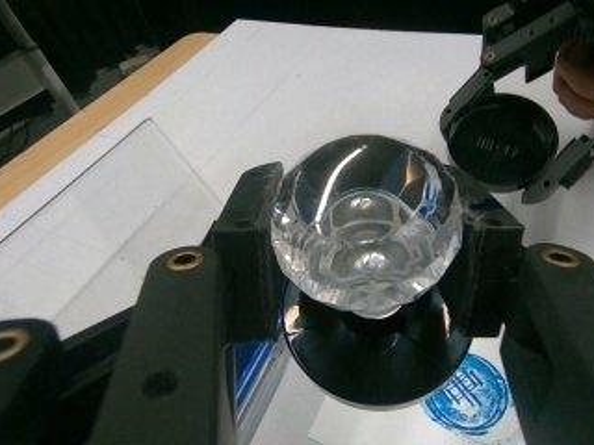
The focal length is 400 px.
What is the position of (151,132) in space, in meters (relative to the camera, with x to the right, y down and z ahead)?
(-0.091, -0.057, 0.260)

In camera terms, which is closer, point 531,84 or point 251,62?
point 531,84

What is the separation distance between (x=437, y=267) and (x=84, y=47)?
2225 millimetres

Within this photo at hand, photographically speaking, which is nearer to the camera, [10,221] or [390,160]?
[390,160]

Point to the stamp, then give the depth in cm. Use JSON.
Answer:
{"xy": [364, 243], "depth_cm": 8.6}

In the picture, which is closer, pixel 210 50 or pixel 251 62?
pixel 251 62

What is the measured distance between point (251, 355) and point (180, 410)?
178 millimetres

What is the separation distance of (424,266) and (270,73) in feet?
1.410

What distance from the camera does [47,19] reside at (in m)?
1.725

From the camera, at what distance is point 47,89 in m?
1.643

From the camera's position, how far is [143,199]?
0.878ft

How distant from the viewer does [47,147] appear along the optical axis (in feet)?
1.559

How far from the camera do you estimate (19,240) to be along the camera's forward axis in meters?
0.209

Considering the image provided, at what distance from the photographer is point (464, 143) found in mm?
206

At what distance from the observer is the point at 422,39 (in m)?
0.463

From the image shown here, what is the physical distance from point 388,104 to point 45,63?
1.607 m

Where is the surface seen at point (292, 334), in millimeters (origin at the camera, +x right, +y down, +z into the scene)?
(-1, 28, 101)

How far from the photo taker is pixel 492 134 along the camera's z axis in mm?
201
